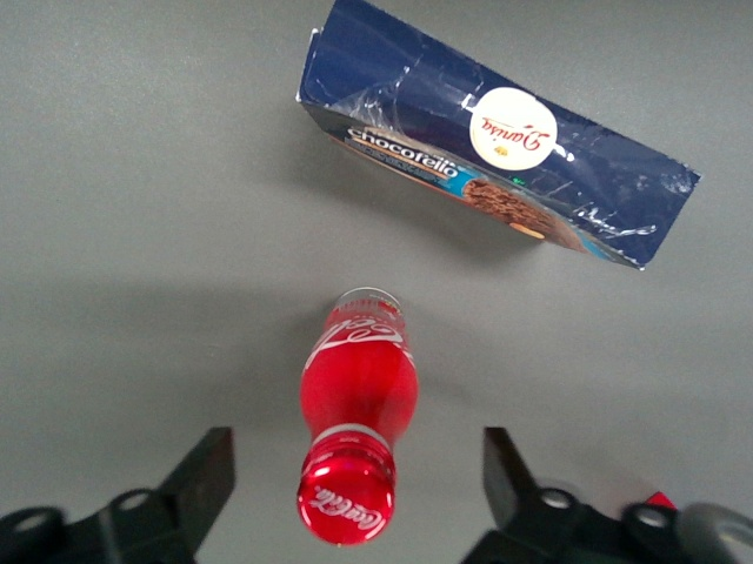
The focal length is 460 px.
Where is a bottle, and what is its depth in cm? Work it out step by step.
Pixel: (359, 382)
Opposite edges: (304, 414), (411, 418)
Size in the image = √((411 - 304)² + (418 - 414)²) = 107 px
Actual size ≈ 4.3 cm
Distance from the camera = focal length × actual size / size in the image = 460 × 4.3 / 107 = 18.5 cm
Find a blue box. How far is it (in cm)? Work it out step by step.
Pixel: (393, 93)
Opposite edges: (309, 50), (666, 232)
Size in the image = √((666 - 309)² + (232 - 50)²) = 401 px
Actual size ≈ 15.1 cm
Distance from the camera = focal length × actual size / size in the image = 460 × 15.1 / 401 = 17.3 cm
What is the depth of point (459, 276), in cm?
29.8
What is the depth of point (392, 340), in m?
0.201
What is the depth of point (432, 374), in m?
0.309
